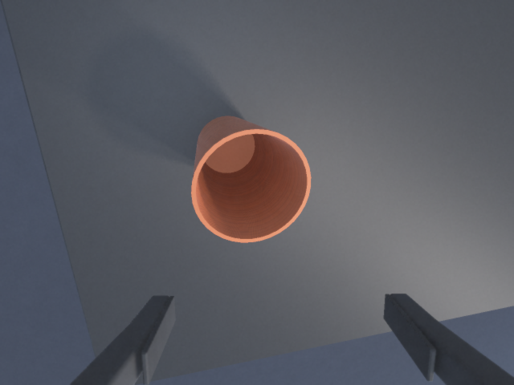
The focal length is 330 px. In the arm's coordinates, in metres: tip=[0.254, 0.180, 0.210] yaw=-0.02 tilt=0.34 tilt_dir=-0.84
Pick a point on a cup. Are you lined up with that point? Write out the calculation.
Cup: pixel (247, 180)
Where the gripper would land: (210, 147)
Offset right in the picture ≈ 0.032 m
Offset up in the picture ≈ -0.028 m
Picture right, in the arm's axes = (cos(yaw), sin(yaw)) = (cos(-0.02), sin(-0.02)) = (1.000, -0.020)
Picture up, in the arm's axes = (-sin(yaw), cos(yaw)) = (0.020, 1.000)
Move = offset right × picture right + offset up × picture up = 0.032 × (1.000, -0.020) + (-0.028) × (0.020, 1.000) = (0.031, -0.029) m
Goal = tip + move = (0.254, 0.180) + (0.031, -0.029) = (0.285, 0.151) m
Distance to move = √(0.031² + (-0.029)²) = 0.042 m
Lined up (within 0.02 m)? 0.042 ≥ 0.02, so no
